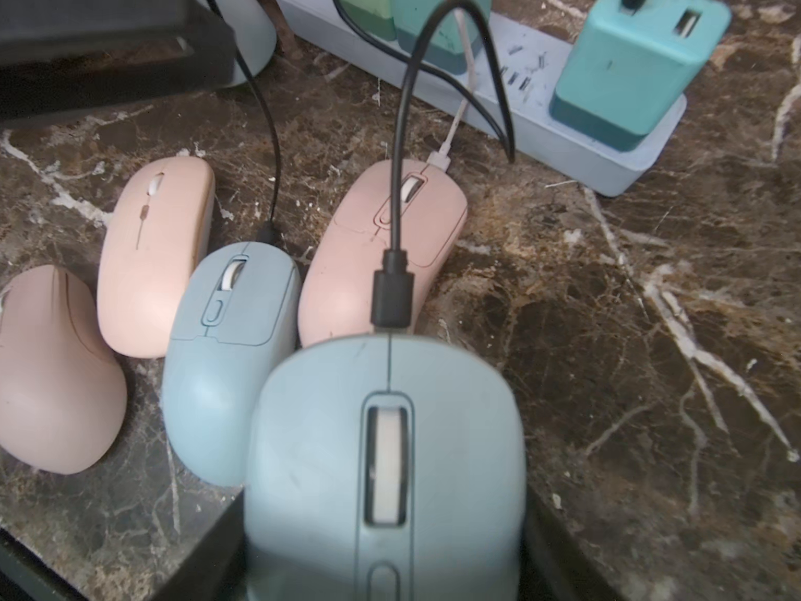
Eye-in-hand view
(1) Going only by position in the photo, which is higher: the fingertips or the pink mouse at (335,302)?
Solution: the pink mouse at (335,302)
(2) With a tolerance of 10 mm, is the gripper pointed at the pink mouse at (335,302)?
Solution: no
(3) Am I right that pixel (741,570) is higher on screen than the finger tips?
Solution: no
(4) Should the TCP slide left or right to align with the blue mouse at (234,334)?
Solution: left
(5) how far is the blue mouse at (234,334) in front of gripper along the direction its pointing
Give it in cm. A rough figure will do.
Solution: 7
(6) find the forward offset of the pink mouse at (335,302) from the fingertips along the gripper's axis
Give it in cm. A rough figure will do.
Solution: 7
